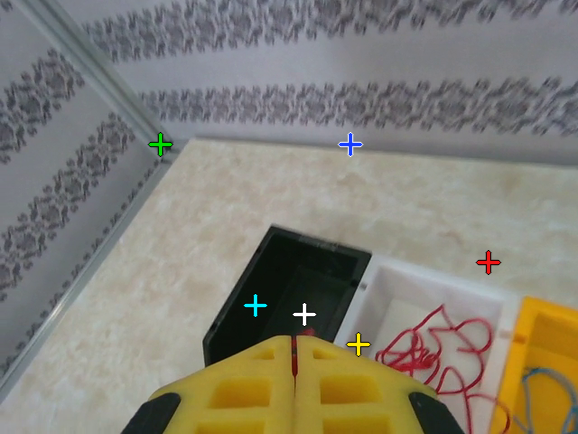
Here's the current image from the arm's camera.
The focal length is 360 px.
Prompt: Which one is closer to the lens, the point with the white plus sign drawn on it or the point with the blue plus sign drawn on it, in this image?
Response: It looks like the point with the white plus sign drawn on it is nearer.

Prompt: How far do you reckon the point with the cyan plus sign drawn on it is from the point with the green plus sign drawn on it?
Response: About 50.0 centimetres, straight-line.

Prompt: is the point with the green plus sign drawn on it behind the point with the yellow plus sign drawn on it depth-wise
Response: yep

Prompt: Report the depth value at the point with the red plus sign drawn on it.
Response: 36.4 centimetres or so.

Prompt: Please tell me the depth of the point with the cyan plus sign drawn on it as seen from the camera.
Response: It's roughly 38.5 centimetres from the lens.

